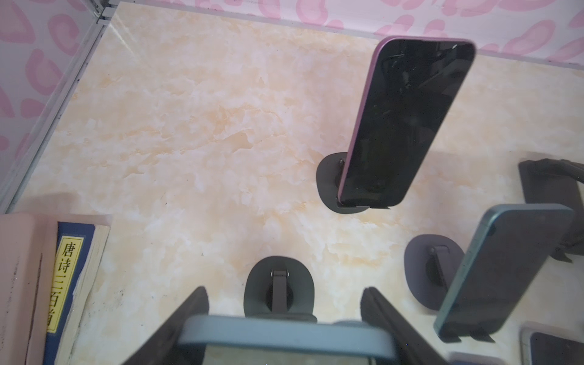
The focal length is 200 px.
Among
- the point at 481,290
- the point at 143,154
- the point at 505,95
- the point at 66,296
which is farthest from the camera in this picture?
the point at 505,95

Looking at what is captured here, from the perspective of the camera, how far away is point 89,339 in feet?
0.735

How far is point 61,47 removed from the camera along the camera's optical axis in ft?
1.179

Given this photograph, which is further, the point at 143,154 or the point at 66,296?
the point at 143,154

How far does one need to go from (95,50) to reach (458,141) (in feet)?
1.927

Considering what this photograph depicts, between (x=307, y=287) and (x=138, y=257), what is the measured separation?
20.7 cm

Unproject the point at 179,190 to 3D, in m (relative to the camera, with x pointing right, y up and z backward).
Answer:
(-0.139, -0.010, -0.273)

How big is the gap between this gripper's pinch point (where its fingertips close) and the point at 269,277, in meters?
0.161

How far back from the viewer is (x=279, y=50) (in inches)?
13.50

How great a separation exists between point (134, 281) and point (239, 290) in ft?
0.410

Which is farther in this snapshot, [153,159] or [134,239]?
[153,159]

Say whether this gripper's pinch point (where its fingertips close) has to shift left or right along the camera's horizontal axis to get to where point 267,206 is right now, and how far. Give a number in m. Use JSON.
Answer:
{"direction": "left", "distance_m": 0.022}

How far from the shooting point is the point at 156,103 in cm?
30.8

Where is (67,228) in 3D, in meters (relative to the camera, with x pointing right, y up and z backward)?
(-0.256, -0.051, -0.241)

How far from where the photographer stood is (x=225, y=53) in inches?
13.30

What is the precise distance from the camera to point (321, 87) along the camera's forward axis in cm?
32.4

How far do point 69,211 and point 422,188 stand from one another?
469mm

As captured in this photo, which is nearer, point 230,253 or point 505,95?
point 230,253

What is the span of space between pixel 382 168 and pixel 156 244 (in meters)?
0.272

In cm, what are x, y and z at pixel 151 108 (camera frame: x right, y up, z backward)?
(-19.9, 10.4, -30.6)

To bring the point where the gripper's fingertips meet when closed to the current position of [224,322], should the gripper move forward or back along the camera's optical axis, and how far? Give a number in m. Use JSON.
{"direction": "back", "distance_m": 0.032}

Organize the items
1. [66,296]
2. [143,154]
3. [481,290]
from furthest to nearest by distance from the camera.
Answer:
[143,154] → [66,296] → [481,290]

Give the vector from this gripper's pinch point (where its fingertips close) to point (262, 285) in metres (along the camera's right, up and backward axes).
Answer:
(-0.024, -0.063, -0.148)

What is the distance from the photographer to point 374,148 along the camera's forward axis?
7.16 inches

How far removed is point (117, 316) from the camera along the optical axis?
0.757 feet

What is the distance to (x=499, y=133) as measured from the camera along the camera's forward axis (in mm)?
310

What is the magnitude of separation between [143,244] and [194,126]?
0.531ft
